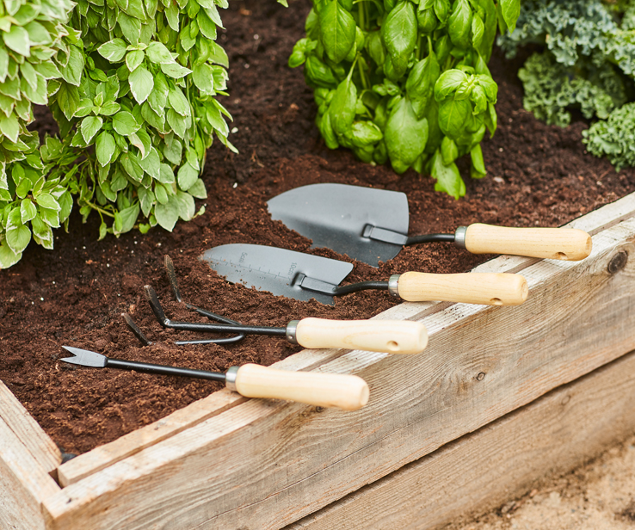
width across the black metal shaft near (225,328) - 0.8 cm.
range the narrow pointed blade near (275,269) to the garden trowel near (388,225) - 13.9 cm.
the light wood handle near (363,334) long side - 10.2 cm.
the narrow pointed blade near (275,269) - width - 4.4 cm.
